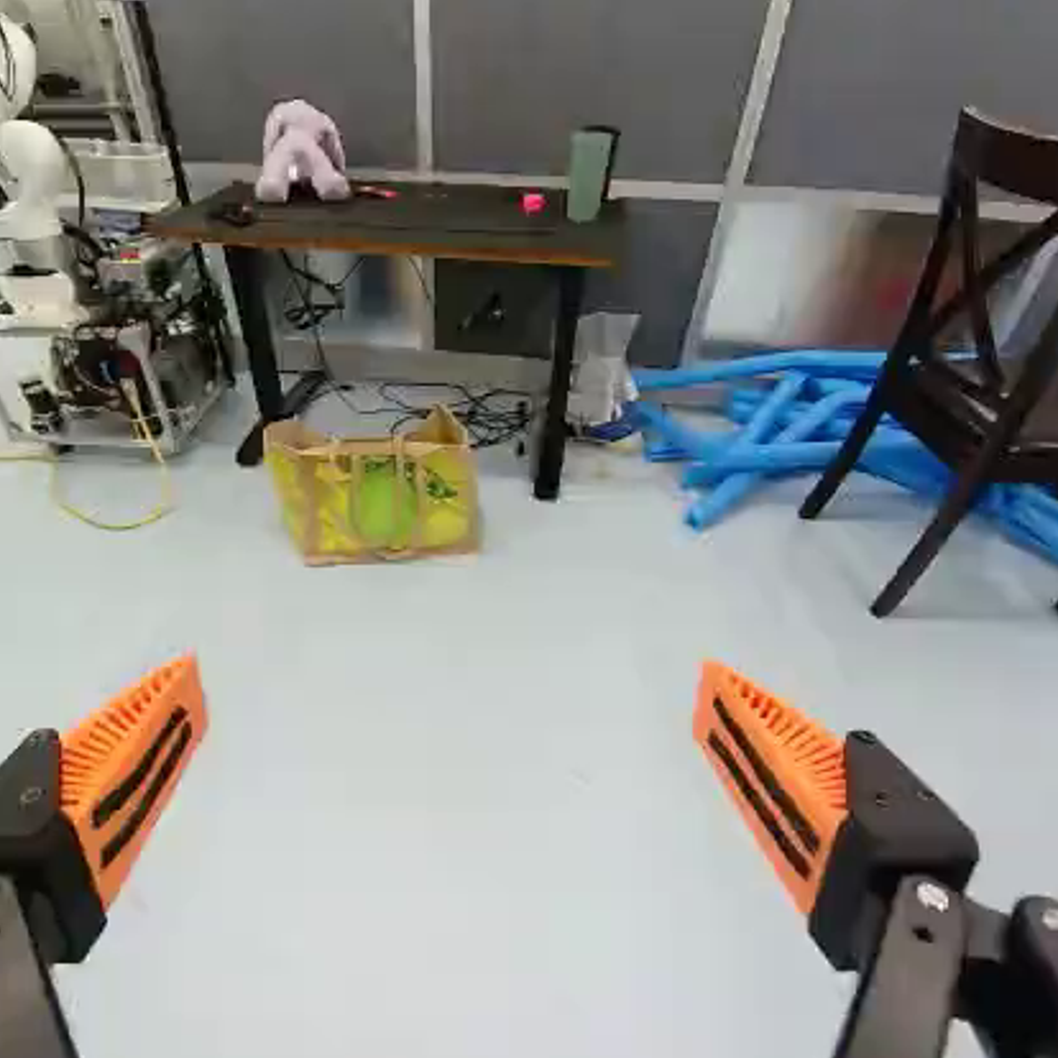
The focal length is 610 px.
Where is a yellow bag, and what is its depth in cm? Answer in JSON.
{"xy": [305, 502], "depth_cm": 146.6}
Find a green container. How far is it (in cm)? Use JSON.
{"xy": [589, 180], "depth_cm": 140.0}
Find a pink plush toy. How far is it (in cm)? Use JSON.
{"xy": [300, 146], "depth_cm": 155.4}
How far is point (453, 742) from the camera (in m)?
1.133
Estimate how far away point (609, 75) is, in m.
1.592
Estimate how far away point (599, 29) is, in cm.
153.6
